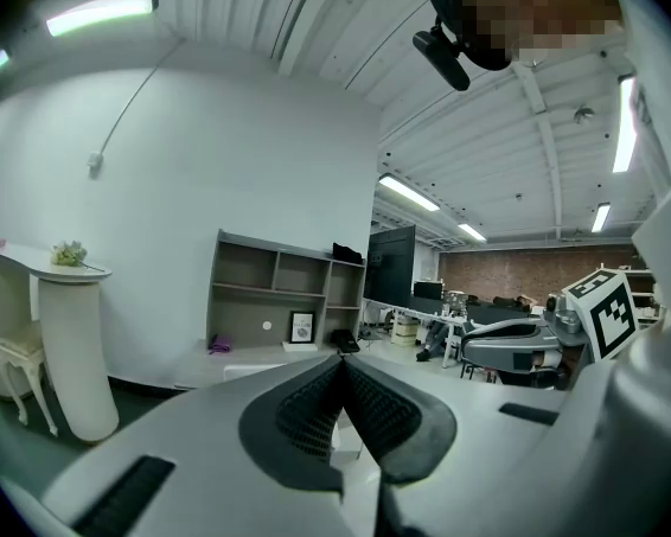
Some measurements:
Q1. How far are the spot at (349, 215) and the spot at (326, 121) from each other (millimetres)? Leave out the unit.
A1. 773

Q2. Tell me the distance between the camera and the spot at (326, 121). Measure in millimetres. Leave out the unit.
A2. 1144

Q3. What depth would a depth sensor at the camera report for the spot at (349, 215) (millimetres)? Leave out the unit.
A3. 1252

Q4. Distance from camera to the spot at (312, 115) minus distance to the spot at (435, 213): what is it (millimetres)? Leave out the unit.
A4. -2434

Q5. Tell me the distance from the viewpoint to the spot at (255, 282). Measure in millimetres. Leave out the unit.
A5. 961

